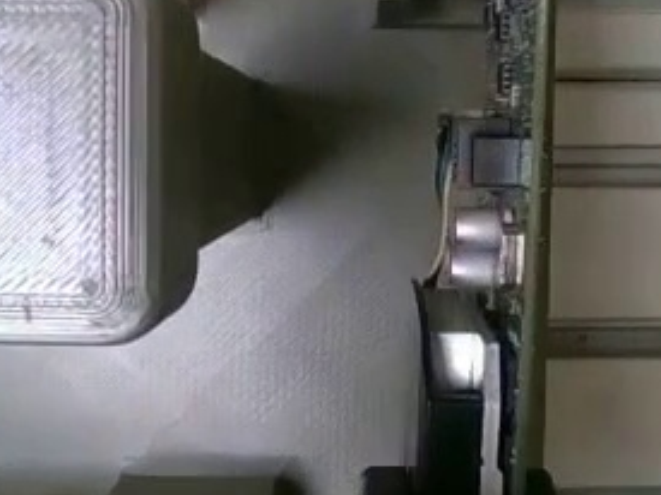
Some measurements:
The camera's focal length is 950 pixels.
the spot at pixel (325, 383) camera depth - 21 cm
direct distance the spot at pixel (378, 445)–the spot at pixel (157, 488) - 5 cm
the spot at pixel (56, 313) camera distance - 7 cm
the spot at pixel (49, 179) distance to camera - 7 cm
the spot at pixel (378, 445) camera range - 21 cm
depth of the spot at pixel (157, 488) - 21 cm
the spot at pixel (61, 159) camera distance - 7 cm
